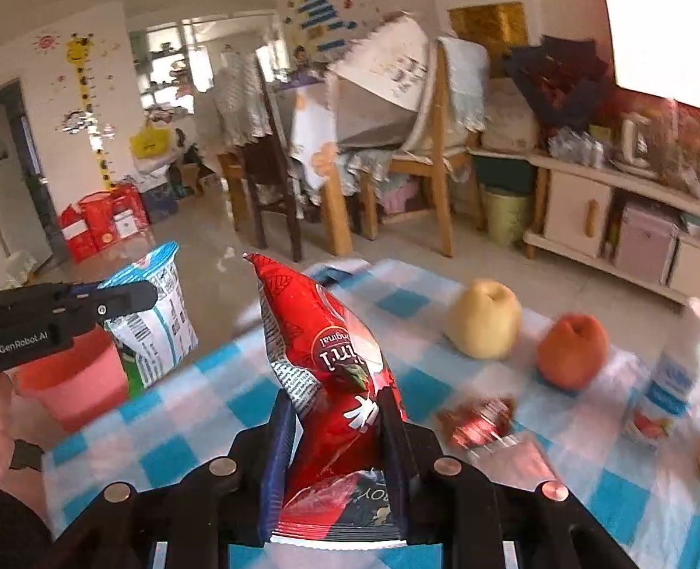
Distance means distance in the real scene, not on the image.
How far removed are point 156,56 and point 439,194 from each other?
12.309 feet

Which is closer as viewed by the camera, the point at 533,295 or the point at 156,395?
the point at 156,395

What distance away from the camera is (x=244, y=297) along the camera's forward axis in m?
1.438

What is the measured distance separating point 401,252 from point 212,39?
3.942 m

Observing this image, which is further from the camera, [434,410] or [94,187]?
[94,187]

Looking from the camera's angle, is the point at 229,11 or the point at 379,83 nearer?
the point at 379,83

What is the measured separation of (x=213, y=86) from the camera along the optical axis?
133.3cm

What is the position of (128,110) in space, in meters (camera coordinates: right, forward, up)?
(-1.993, 2.523, 1.642)

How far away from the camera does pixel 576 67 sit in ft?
3.149

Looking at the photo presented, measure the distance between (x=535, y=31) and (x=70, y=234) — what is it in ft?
10.967

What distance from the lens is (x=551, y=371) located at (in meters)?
0.291

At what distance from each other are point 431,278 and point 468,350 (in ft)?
0.576

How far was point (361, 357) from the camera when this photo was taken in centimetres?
10.9

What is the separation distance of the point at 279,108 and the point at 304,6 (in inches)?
58.24

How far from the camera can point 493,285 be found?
33.8 centimetres

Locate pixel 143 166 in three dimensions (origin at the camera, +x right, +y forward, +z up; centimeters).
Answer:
(-184.6, 272.7, 110.2)

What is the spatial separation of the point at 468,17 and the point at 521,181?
33.51 inches

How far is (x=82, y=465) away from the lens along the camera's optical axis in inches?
10.40

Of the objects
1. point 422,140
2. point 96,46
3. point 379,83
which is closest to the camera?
point 379,83

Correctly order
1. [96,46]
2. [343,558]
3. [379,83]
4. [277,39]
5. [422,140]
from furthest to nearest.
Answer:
[277,39]
[96,46]
[422,140]
[379,83]
[343,558]

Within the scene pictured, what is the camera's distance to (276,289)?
119 millimetres

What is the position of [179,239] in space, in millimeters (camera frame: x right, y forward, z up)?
(-1182, 2278, 328)

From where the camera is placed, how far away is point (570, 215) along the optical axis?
1133 millimetres
